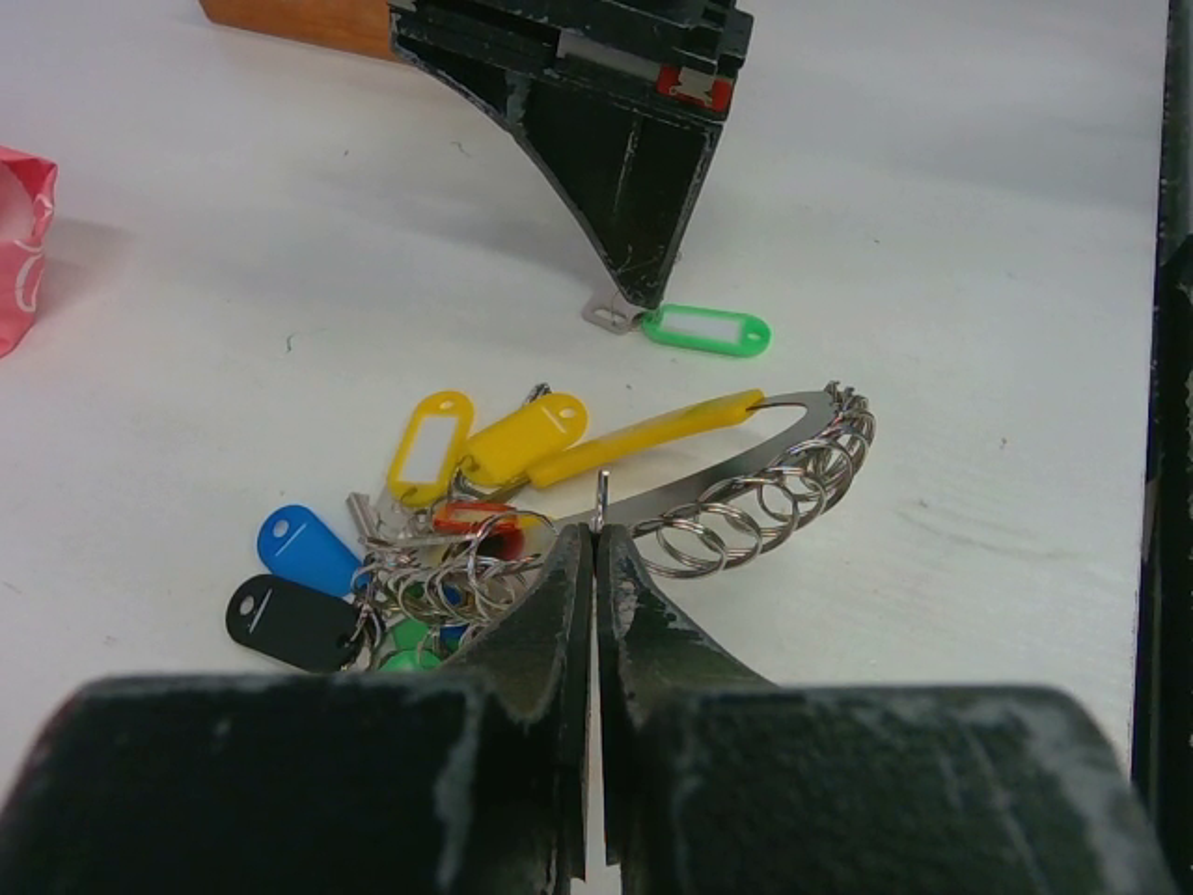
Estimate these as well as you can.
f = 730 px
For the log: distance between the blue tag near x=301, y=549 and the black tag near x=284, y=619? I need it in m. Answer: 0.023
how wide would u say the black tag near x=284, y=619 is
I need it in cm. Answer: 2.1
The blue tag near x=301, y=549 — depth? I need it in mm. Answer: 227
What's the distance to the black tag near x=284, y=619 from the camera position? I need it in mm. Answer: 214
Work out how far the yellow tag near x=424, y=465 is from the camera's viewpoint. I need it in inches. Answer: 9.8
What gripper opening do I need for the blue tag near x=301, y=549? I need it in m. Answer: 0.019
